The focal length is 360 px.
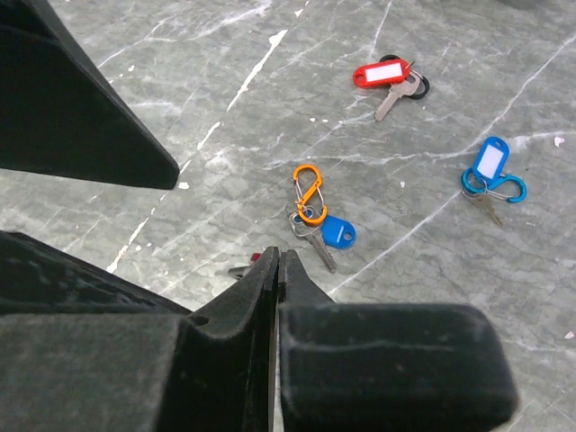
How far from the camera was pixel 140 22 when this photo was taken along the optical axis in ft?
1.102

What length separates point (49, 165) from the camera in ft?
0.448

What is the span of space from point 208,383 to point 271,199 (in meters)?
0.239

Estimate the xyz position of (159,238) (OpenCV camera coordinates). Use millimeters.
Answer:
(-106, 19, 276)

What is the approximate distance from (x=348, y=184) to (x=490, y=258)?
122 mm

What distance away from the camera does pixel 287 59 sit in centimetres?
32.2

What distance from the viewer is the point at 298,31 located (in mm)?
331

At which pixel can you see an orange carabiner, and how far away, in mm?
[308, 193], 278 mm

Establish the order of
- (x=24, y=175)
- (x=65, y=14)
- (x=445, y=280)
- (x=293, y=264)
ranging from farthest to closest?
(x=65, y=14) → (x=24, y=175) → (x=445, y=280) → (x=293, y=264)

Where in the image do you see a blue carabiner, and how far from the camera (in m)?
[510, 189], 0.284 m

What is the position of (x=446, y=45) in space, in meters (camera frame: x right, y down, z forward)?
(0.141, -0.156, 0.325)

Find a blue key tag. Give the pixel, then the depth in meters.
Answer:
[339,232], 0.274 meters

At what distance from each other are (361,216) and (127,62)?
0.835ft

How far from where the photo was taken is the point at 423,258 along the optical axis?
270 mm

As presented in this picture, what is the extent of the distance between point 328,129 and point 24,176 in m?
0.257

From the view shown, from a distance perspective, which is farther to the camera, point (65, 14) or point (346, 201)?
point (65, 14)

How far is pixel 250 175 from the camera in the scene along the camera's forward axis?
11.43 inches

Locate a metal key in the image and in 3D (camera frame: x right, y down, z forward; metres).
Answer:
[322,250], at (0.021, 0.028, 0.269)

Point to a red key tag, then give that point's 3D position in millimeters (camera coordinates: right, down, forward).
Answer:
(382, 73), at (76, -121, 305)

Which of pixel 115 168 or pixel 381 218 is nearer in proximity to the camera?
pixel 115 168

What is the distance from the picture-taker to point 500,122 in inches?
11.87

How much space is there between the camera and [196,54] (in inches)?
12.79
